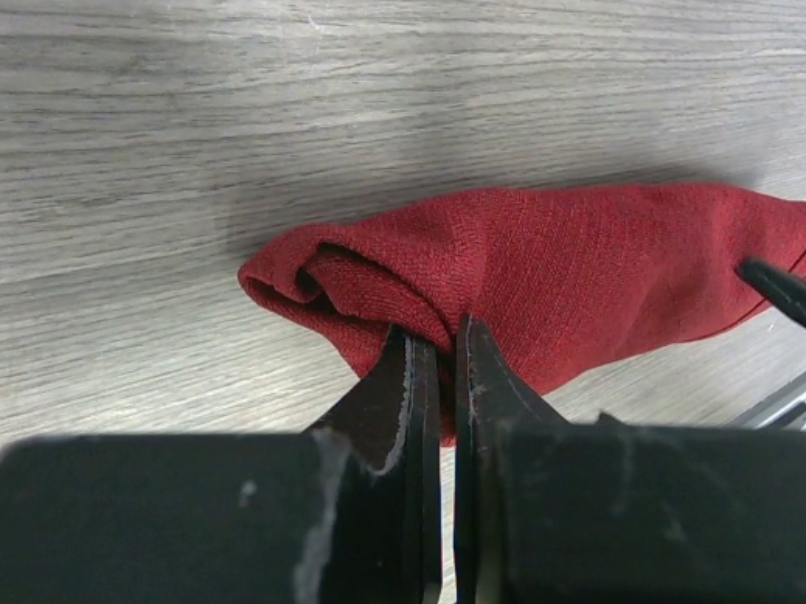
What's the distance to the dark red cloth napkin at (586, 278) from the camera position (millimeters)? A rough figure will do.
177 mm

The gripper needs to line up with the dark red cloth napkin; what side-to-side move does that take (millimeters)? A rough figure will do.
right 41 mm

